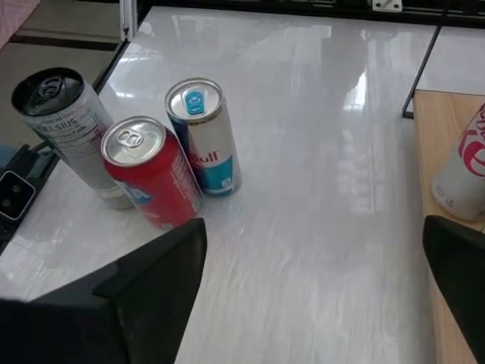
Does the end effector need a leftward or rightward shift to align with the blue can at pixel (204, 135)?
Left, that's it.
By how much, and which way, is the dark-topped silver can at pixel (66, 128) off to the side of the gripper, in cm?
Estimate: 18.3 cm to the left.
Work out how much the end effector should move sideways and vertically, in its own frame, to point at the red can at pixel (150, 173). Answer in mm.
The alignment correction needed for the red can at pixel (150, 173) in the gripper's own frame is 120 mm to the left and 31 mm down.
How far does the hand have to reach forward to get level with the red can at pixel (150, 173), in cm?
About 15.6 cm.
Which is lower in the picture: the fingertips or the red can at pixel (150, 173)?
The fingertips are lower in the picture.
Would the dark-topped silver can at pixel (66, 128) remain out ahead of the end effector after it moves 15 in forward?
No.
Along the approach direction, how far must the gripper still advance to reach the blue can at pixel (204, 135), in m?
0.189 m in the pointing direction.
